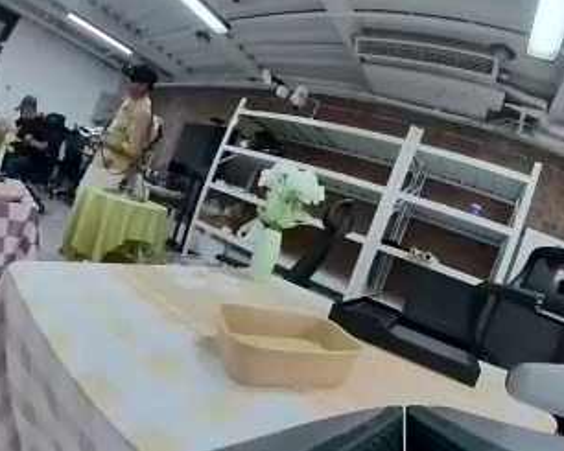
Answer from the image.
- Find which of the spot at pixel 352,205 and the spot at pixel 391,45 lies farther from the camera.
- The spot at pixel 391,45, it's more distant.
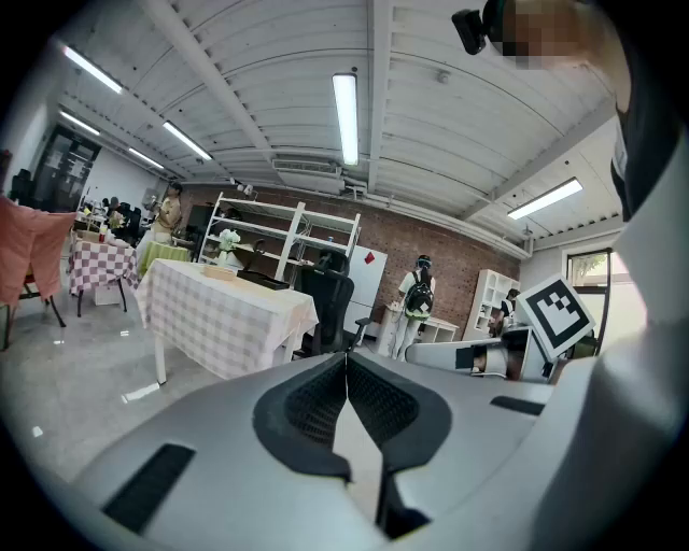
- Find which of the spot at pixel 238,160 and the spot at pixel 272,150 lies farther from the camera.
- The spot at pixel 238,160, it's more distant.
